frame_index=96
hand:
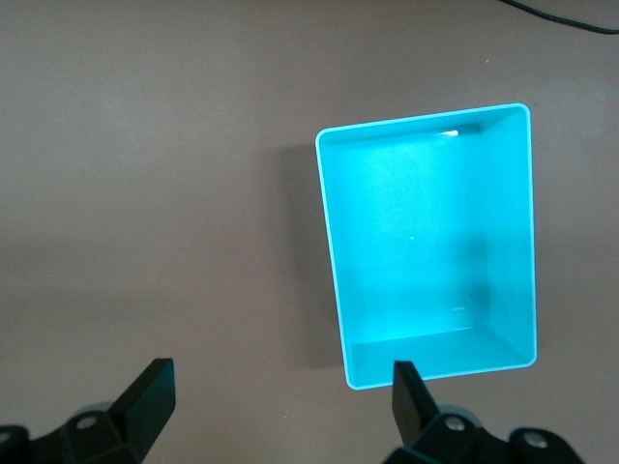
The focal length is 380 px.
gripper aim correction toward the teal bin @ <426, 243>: 175mm to the right; 4mm up
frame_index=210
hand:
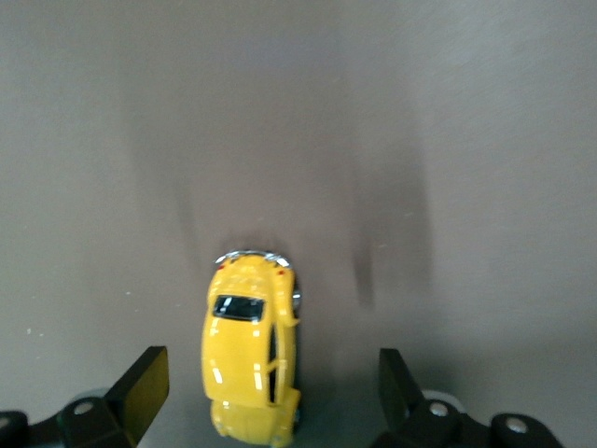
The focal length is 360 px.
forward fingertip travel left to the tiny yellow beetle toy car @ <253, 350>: 7mm
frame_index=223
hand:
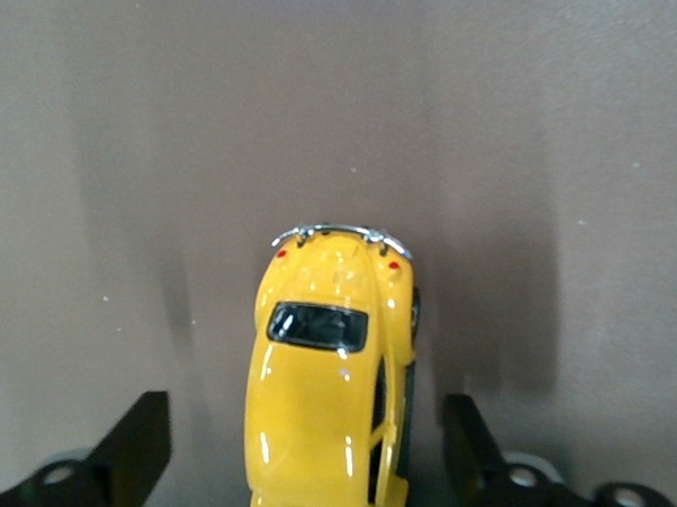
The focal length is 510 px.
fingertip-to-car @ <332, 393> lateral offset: 7mm to the right
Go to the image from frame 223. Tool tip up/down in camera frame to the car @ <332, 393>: Up
